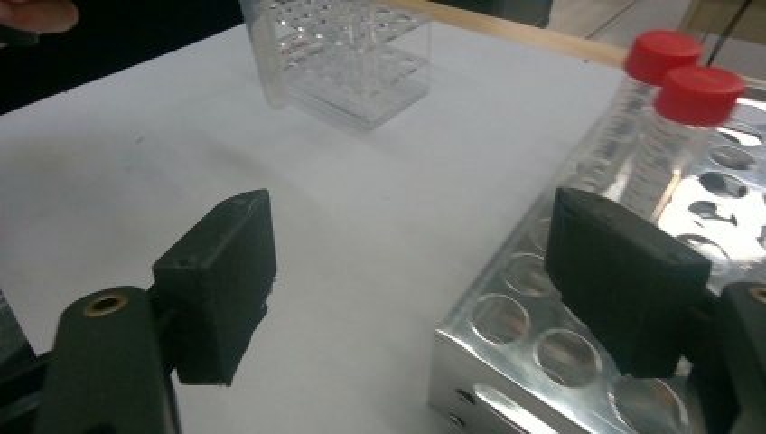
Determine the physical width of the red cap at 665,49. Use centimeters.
1.6 centimeters

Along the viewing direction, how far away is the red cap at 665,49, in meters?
0.130 meters

